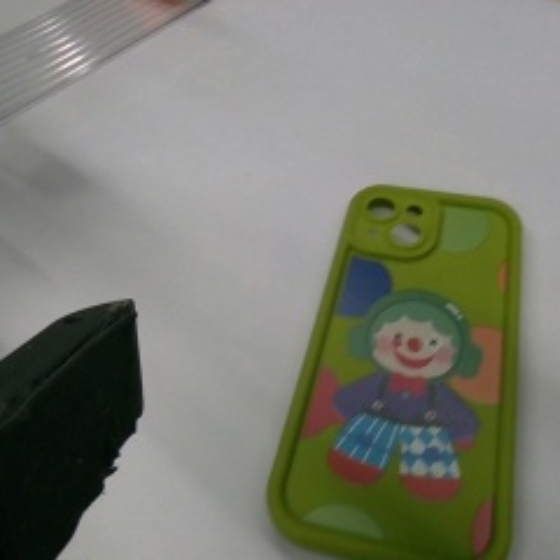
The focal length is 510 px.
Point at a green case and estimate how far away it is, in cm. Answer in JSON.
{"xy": [390, 479], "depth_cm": 16.0}
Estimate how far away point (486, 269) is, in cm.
20.4
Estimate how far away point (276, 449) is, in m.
0.179
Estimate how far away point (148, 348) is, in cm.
20.7
